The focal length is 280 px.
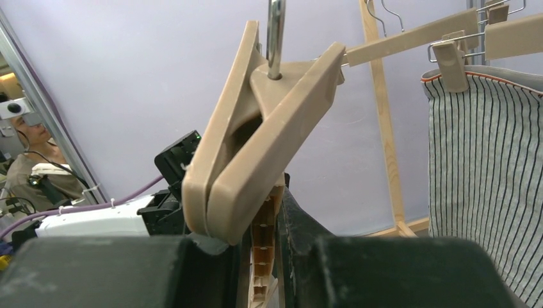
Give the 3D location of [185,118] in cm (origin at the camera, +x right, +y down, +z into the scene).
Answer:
(-20.6, -9.7, 68.8)

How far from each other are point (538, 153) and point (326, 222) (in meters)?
0.610

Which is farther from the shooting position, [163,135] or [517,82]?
[163,135]

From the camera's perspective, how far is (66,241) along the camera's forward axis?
0.034 meters

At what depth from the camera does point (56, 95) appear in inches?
25.87

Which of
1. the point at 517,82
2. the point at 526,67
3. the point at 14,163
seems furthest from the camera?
the point at 14,163

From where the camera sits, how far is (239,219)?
0.222ft

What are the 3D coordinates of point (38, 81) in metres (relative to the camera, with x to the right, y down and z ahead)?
(-0.533, -0.177, 0.636)

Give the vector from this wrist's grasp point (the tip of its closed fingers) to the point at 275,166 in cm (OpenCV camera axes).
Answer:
(0.5, -1.5, -7.1)

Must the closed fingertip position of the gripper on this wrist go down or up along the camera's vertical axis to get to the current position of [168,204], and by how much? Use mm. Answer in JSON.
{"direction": "down", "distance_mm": 46}

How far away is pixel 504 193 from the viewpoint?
27.5 cm

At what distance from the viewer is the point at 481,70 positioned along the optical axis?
24.7cm

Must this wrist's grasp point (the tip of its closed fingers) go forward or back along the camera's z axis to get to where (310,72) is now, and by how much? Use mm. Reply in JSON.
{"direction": "back", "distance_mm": 55}

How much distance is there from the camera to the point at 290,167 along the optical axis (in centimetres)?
74.9

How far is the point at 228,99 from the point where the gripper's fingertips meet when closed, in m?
0.073

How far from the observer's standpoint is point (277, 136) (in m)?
0.076

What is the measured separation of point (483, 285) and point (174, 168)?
364 mm

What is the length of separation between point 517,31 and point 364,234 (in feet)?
2.286

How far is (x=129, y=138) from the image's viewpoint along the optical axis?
70.1cm

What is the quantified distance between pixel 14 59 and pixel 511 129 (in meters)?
0.880

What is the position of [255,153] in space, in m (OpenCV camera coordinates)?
(-0.003, -0.001, 0.071)

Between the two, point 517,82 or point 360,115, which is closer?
point 517,82

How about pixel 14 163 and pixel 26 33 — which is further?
pixel 14 163

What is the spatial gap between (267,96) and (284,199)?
0.155 ft

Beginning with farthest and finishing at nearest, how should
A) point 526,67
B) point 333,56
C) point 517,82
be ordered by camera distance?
point 526,67
point 517,82
point 333,56

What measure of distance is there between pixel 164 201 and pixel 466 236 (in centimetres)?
39.7

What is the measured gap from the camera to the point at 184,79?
2.154 ft
